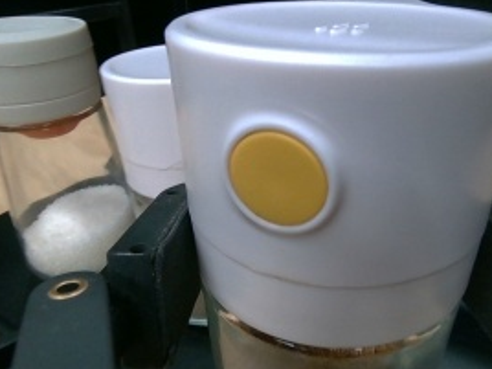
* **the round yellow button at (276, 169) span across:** 0.012 m.
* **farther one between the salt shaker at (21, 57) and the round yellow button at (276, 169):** The salt shaker.
